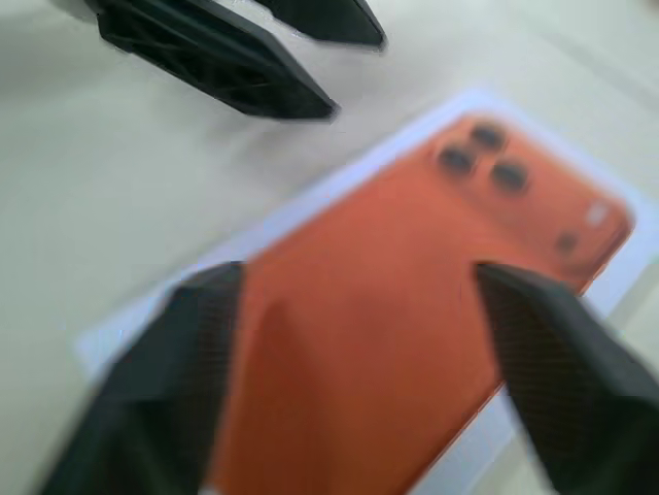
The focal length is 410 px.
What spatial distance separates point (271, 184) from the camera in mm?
167

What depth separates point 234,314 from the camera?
9.0 centimetres

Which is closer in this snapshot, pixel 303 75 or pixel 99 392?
pixel 99 392

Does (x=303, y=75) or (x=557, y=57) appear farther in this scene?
(x=557, y=57)

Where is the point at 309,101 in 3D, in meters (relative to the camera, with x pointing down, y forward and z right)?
(-0.053, 0.149, -0.005)

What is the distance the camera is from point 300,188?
0.167 m

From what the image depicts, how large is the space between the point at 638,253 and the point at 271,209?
0.146 meters

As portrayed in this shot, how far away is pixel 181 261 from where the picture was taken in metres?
0.144

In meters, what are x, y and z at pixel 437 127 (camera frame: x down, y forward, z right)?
(-0.057, 0.193, 0.054)

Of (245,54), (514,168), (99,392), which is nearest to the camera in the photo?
(99,392)

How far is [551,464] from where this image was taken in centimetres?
6.9

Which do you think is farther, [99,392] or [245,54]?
[245,54]

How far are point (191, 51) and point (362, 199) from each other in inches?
3.18

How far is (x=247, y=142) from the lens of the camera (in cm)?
17.8

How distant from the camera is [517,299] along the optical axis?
8.0cm

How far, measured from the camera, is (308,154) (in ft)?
0.582

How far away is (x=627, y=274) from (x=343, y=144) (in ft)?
0.406

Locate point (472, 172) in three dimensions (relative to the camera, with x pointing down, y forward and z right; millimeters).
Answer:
(-32, 176, 64)

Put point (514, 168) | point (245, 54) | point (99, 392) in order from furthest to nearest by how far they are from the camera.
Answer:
point (514, 168) → point (245, 54) → point (99, 392)

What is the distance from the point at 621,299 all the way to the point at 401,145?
0.105 meters

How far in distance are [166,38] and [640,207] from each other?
19.9 cm

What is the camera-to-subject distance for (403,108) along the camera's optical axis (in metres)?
0.198

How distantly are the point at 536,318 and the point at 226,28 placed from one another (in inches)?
4.58
